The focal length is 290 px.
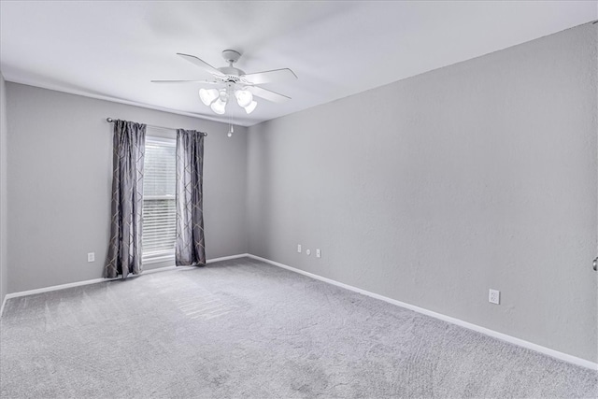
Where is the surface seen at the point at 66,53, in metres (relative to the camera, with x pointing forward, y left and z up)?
(2.64, 2.09, 1.31)

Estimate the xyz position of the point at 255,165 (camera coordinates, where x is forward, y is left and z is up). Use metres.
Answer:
(5.35, 0.79, 0.61)

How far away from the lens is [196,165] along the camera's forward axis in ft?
15.8

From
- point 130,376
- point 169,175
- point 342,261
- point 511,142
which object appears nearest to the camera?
point 130,376

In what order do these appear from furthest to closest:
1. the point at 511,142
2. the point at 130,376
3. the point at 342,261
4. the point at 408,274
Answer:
the point at 342,261
the point at 408,274
the point at 511,142
the point at 130,376

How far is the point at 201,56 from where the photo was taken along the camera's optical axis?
8.75 feet

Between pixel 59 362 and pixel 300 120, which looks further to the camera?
pixel 300 120

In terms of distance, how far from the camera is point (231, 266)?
481 centimetres

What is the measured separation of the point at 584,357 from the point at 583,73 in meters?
2.07

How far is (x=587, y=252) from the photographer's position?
2.14 meters

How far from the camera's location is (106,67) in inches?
115

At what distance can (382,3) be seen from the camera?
1899mm

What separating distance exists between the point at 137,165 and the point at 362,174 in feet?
10.4

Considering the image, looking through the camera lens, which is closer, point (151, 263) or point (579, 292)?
point (579, 292)

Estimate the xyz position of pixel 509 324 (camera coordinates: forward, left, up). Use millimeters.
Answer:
(2484, -1780, -1058)

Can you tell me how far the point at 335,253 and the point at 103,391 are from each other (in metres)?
2.76

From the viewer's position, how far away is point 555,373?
6.75 ft

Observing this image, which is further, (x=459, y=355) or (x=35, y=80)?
(x=35, y=80)

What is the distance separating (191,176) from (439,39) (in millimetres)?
3834

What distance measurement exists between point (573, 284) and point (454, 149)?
1390mm

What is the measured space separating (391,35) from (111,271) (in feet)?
14.2

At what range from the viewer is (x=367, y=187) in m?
3.58

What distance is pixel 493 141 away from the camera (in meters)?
2.57
